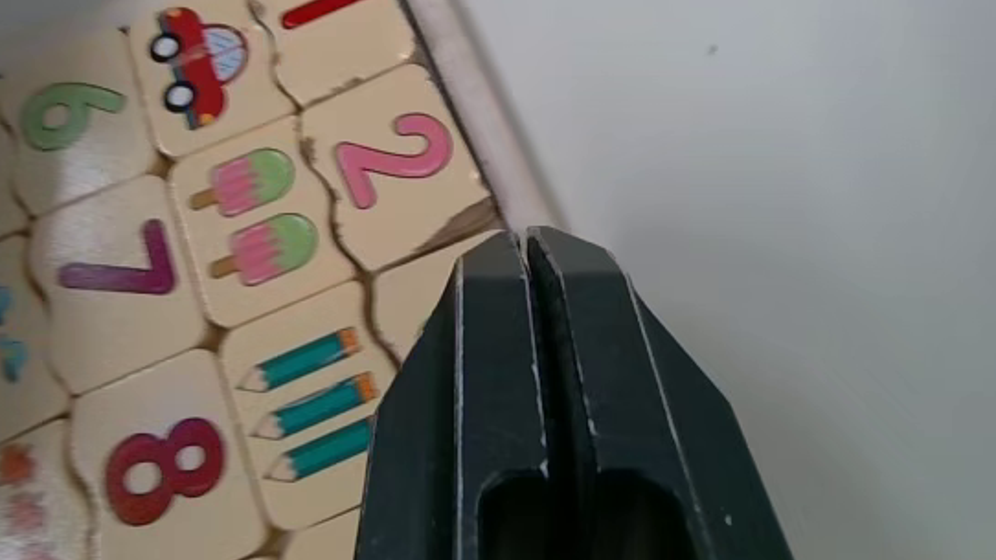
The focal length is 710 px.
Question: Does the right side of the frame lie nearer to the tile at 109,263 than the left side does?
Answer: no

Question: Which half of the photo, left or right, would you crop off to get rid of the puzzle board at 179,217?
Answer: left

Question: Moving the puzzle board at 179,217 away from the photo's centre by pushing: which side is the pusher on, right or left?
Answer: right

